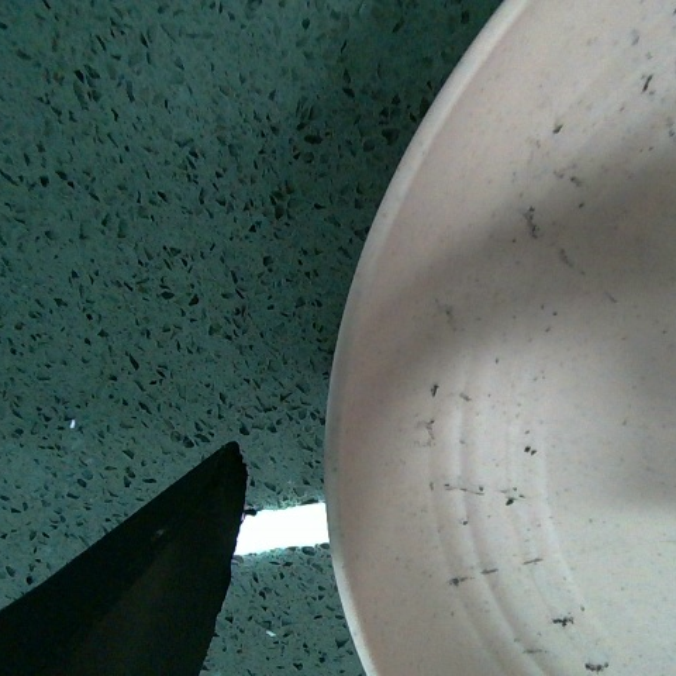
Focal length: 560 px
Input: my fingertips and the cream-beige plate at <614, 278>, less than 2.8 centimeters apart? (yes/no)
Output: no
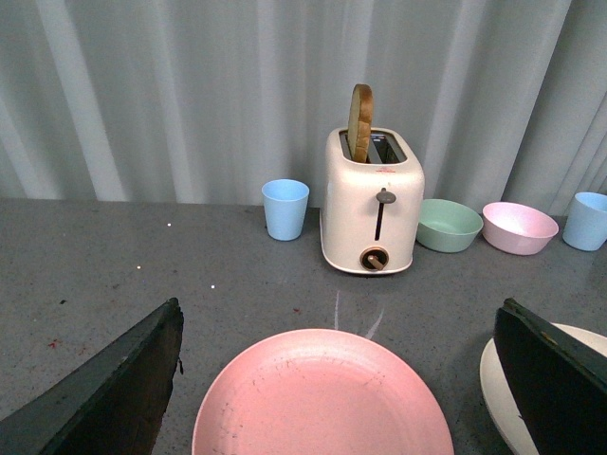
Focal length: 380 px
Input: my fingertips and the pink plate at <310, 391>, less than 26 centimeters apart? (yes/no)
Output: no
